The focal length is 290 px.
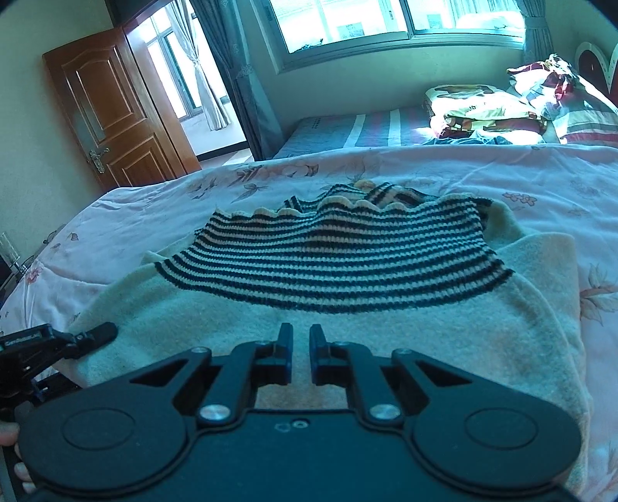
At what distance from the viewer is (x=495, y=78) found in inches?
47.26

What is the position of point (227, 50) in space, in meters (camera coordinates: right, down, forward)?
(-0.480, -1.366, 1.425)

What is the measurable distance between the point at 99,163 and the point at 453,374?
2346 millimetres

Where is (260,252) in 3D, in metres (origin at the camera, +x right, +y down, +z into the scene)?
(-0.041, -0.010, 0.282)

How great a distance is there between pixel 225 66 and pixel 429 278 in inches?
77.64

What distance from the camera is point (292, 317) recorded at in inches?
7.89

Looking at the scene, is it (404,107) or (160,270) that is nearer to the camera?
(160,270)

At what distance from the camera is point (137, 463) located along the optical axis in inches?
1.52

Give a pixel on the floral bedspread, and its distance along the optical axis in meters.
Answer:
(425,170), 0.331 meters

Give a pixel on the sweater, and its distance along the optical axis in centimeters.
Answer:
[348, 309], 19.3 centimeters

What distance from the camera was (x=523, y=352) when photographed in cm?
13.1

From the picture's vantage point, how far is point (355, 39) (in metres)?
1.378

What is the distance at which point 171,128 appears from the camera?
2211 mm

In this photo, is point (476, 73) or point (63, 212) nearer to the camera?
point (476, 73)

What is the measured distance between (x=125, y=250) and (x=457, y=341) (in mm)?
498

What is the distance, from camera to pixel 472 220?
221mm

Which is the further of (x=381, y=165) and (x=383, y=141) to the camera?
(x=383, y=141)

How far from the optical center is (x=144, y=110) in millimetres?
1912

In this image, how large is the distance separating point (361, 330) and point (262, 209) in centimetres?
20.2
